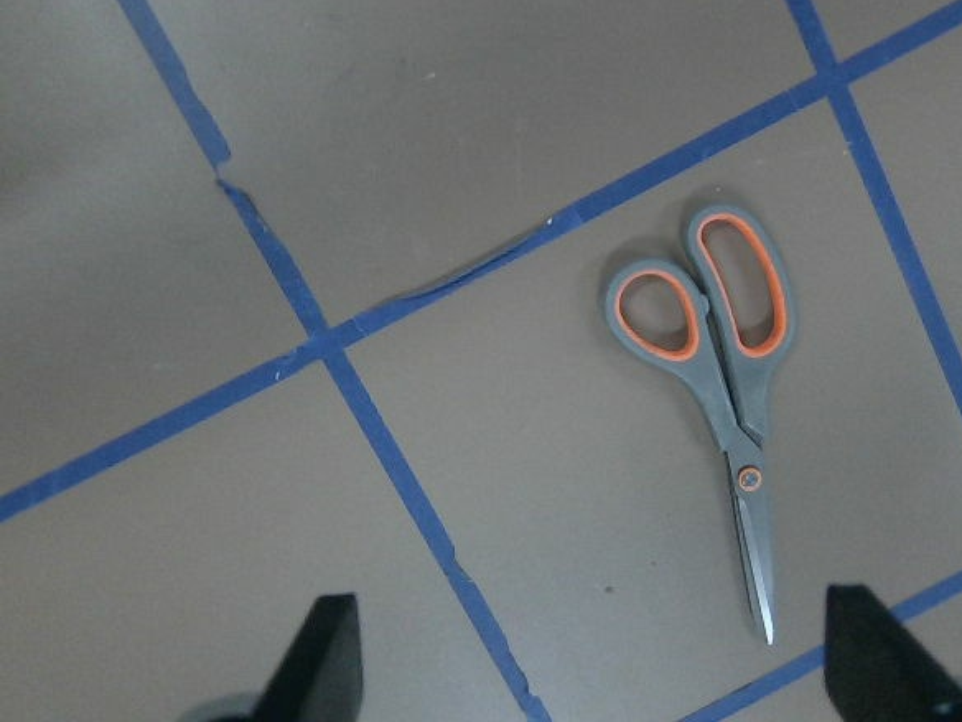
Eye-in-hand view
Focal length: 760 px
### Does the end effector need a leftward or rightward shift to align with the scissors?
right

